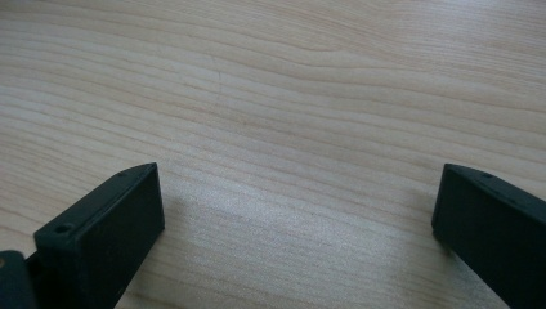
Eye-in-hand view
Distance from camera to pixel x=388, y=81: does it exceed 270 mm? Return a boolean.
False
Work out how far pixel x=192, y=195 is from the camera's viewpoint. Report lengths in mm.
125 mm.
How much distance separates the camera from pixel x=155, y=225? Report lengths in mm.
88 mm.
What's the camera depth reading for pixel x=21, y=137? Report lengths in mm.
137 mm.
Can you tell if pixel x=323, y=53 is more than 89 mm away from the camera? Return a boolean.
True
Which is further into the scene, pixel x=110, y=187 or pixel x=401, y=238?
Pixel x=401, y=238.
